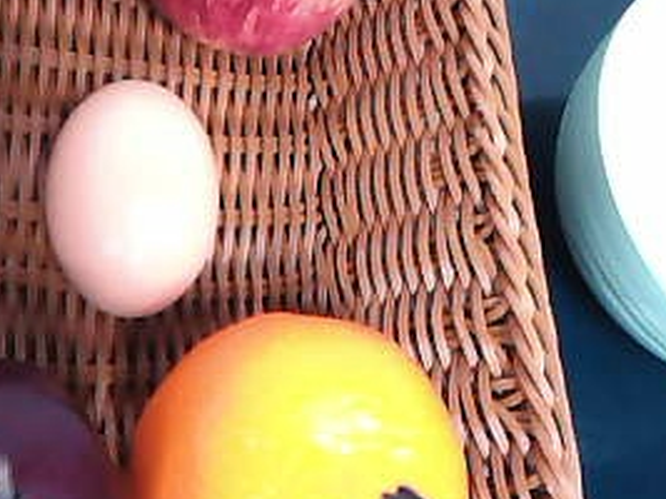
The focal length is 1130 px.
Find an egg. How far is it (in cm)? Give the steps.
Position in the image: (135, 178)
Endpoints: (132, 81), (132, 315)
Apparent span = 315 - 81 = 234 px
Actual span ~ 5.9 cm
Distance from the camera = focal length * actual span / apparent span = 1130 * 5.9 / 234 = 28.5 cm
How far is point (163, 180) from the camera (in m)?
0.273
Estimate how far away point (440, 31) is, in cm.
31.7
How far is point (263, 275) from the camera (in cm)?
32.5
